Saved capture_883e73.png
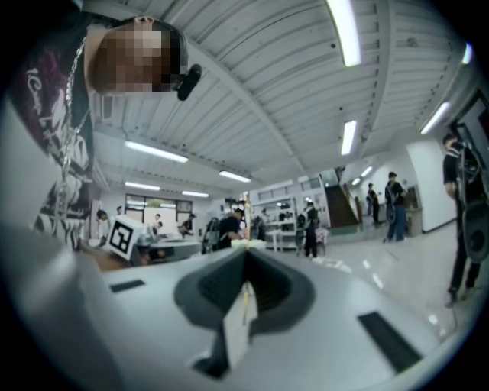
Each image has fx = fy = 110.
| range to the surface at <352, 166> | 3.9 m |
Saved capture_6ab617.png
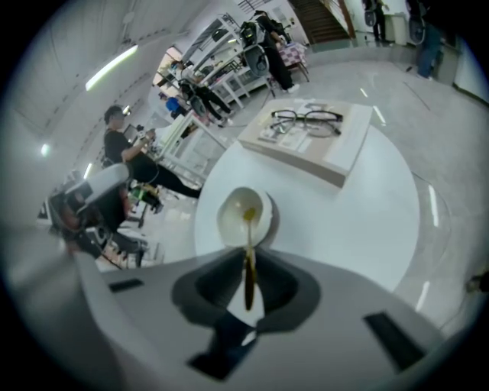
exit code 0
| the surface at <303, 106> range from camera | 0.2 m |
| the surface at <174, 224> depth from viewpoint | 1.9 m |
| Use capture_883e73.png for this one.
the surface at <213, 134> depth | 2.1 m |
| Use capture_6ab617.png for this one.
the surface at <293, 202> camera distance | 0.2 m |
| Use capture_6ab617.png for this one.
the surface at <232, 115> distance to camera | 2.3 m |
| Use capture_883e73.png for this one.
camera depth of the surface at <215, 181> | 4.7 m |
